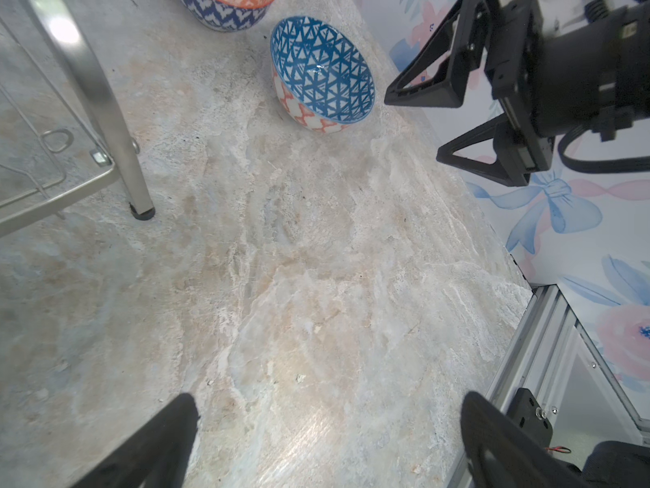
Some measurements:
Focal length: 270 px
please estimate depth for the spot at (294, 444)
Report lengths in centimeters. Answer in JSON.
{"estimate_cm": 22.7}
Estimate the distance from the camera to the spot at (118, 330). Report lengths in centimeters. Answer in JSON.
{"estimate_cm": 19.7}
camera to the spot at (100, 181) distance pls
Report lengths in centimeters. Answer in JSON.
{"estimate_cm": 14.8}
